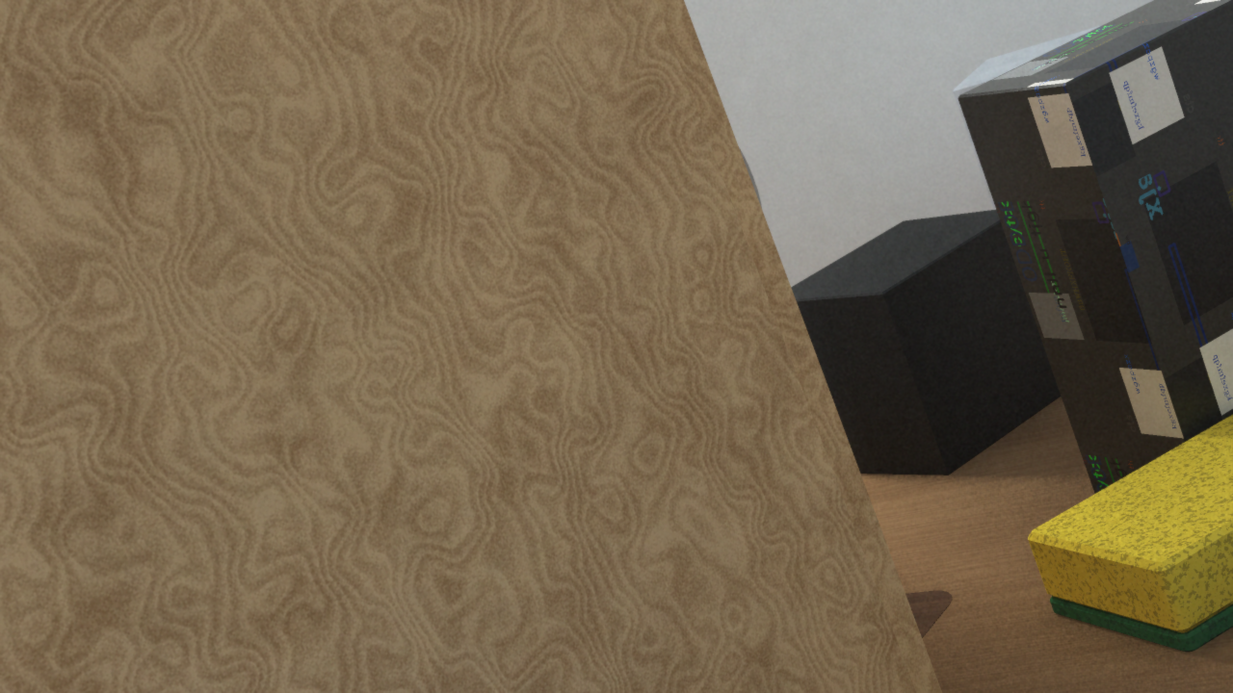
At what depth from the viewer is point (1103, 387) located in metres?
0.73

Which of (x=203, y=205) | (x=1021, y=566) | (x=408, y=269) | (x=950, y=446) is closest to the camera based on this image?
(x=203, y=205)

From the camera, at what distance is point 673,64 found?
0.53 m

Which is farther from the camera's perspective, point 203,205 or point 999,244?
point 999,244

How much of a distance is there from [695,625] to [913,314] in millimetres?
338

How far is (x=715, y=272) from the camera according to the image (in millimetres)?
531

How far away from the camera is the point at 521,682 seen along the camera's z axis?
19.17 inches

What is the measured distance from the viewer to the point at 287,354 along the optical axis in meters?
0.45

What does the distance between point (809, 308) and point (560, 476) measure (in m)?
0.38

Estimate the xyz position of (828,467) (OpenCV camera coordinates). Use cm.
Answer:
(5.6, 3.2, 55.2)

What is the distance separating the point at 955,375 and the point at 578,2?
1.246 ft

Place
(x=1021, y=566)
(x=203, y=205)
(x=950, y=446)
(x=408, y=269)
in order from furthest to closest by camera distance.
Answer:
(x=950, y=446), (x=1021, y=566), (x=408, y=269), (x=203, y=205)

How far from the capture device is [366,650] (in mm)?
462

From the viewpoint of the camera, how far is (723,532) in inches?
20.80

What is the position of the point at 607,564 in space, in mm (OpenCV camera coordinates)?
(-2, 53, 505)

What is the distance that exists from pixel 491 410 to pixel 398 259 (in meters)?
0.04

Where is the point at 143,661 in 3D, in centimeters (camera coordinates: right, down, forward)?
(-9.8, 6.5, 42.9)

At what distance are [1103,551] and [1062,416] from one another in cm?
22.6

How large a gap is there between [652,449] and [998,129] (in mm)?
257

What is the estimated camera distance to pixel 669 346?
1.708 feet

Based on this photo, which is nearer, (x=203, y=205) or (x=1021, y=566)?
(x=203, y=205)

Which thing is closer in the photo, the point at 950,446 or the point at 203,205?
the point at 203,205

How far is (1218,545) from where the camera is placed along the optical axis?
619 millimetres
